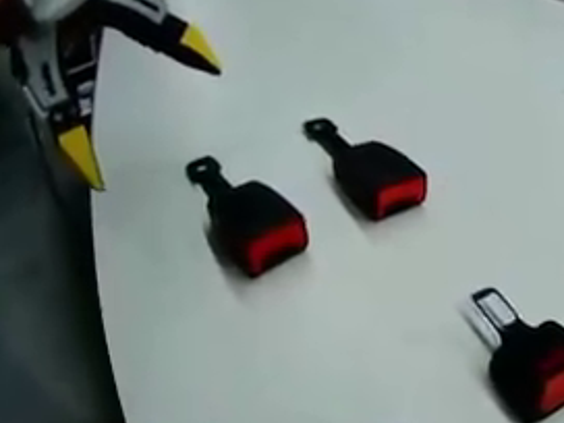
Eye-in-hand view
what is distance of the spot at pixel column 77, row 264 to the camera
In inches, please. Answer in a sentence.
Seen from the camera, the spot at pixel column 77, row 264 lies at a depth of 13.3 inches.
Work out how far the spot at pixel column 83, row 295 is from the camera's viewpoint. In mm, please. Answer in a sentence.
The estimated depth of the spot at pixel column 83, row 295 from the camera is 311 millimetres.
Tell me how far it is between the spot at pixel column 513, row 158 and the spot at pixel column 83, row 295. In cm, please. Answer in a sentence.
In the real scene, the spot at pixel column 513, row 158 and the spot at pixel column 83, row 295 are separated by 38.8 centimetres, point to point.
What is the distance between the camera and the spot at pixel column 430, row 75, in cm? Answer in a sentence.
The spot at pixel column 430, row 75 appears at a camera distance of 51.5 centimetres.
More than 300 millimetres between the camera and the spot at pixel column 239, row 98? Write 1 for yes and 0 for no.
1
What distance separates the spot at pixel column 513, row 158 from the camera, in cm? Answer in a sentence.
From where the picture was taken, the spot at pixel column 513, row 158 is about 36.6 centimetres away.
